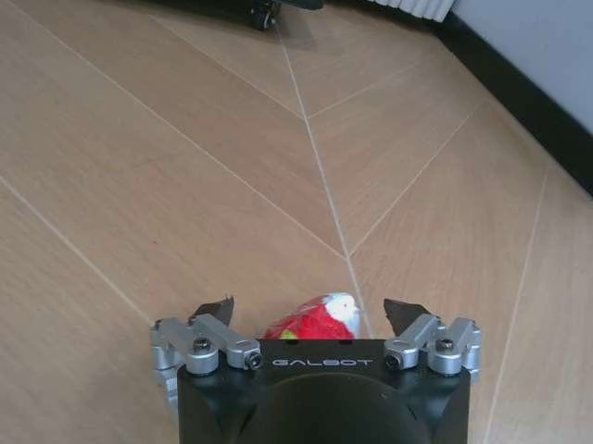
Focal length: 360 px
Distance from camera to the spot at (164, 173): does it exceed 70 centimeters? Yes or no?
no

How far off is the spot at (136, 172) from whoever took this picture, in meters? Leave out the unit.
0.305

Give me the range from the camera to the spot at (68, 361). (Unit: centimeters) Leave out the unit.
20.0

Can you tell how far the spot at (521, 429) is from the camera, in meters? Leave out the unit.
0.254

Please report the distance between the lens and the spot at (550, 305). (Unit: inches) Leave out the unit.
13.9

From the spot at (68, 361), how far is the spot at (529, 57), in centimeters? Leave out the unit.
87.4

